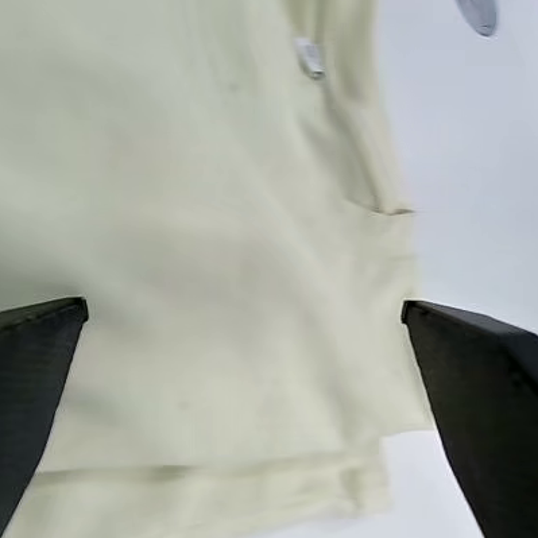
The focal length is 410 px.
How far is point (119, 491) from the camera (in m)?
0.118
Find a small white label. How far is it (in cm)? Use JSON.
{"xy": [308, 50], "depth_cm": 17.9}
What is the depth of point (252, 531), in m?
0.146
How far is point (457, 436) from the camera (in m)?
0.079
